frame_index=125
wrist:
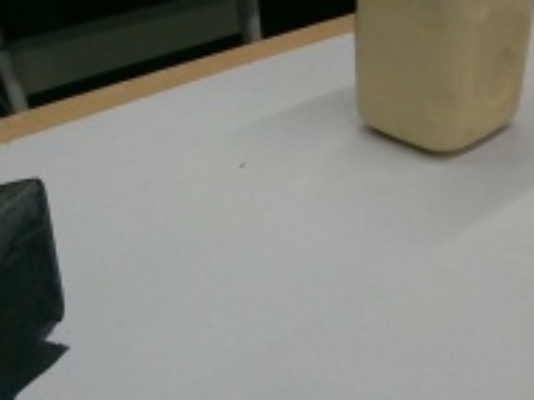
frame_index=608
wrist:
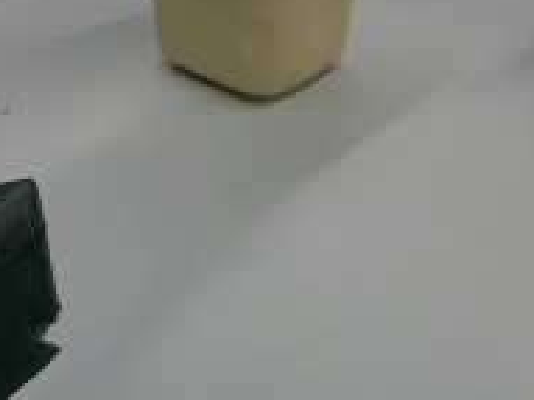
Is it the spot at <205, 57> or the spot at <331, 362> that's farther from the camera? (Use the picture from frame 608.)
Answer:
spot at <205, 57>
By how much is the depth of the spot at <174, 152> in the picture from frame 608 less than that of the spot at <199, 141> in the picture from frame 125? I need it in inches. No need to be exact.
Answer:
5
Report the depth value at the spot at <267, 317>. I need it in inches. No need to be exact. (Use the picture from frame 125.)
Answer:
10
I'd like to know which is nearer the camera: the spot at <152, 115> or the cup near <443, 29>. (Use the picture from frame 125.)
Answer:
cup near <443, 29>
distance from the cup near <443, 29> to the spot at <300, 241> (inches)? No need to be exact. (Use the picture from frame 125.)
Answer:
5
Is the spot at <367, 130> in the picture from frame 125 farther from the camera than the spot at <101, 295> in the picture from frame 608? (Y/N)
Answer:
Y
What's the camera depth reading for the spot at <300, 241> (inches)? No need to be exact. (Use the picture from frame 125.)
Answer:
12
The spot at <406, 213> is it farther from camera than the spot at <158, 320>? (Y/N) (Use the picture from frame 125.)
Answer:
Y
